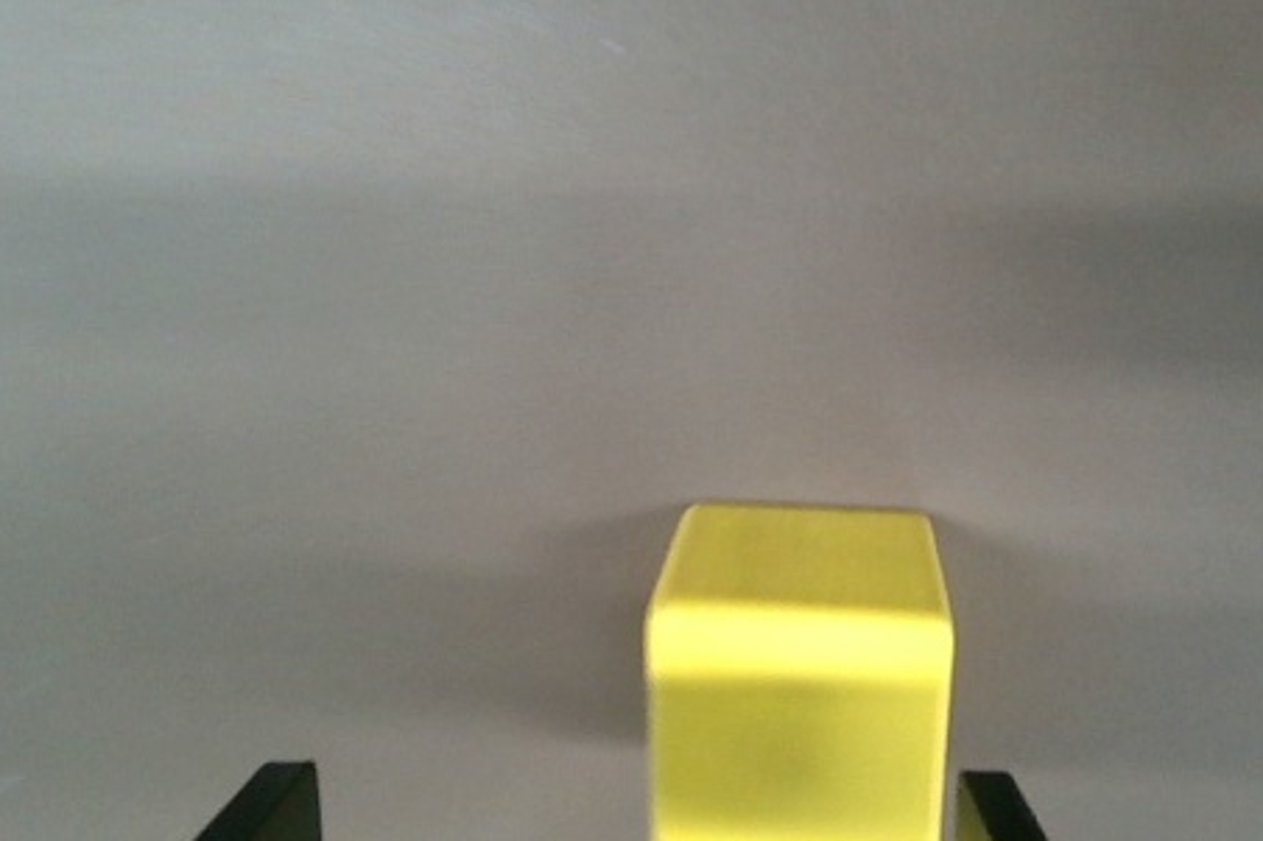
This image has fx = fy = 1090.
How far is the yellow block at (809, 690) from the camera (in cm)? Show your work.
Physical size ≈ 5.0 cm
Endpoints: (648, 680), (949, 700)
Size in the image = √((949 − 648)² + (700 − 680)²) = 302 px
Distance from the camera = focal length × physical size / size in the image = 1090 × 5.0 / 302 = 18.0 cm
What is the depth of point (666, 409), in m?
0.22
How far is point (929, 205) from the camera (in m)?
0.21
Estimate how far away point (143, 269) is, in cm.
22.6
